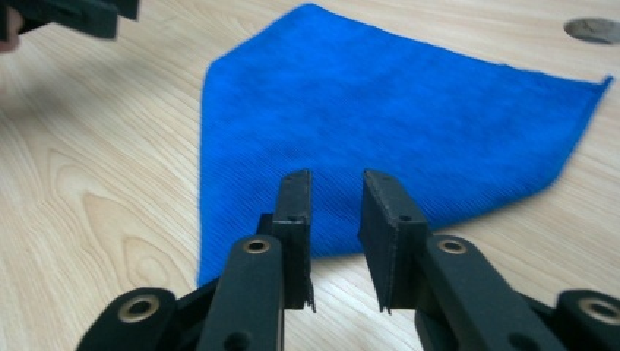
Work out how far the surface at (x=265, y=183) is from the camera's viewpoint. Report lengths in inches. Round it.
8
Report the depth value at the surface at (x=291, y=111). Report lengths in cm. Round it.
24
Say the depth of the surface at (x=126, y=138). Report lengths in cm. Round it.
25
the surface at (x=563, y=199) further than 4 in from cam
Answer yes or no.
Yes.
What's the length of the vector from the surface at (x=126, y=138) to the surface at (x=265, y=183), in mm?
136
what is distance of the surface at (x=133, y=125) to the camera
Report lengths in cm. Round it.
26
